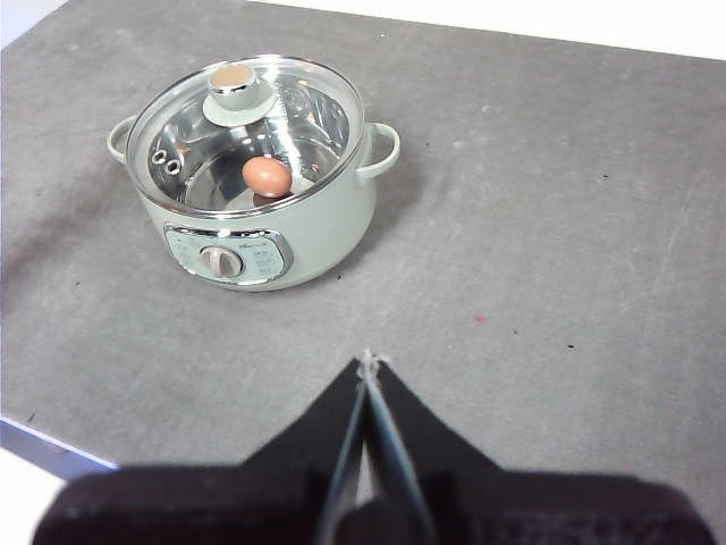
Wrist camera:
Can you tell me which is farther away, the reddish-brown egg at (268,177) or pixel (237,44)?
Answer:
Pixel (237,44).
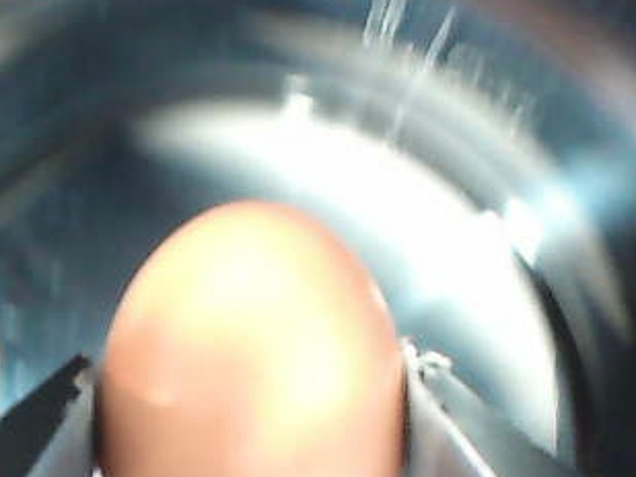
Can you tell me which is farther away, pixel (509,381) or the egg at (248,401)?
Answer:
Pixel (509,381).
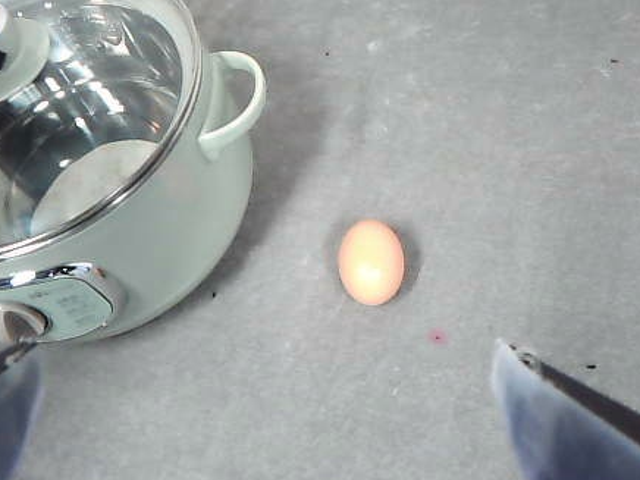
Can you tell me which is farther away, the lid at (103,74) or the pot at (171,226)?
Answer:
The lid.
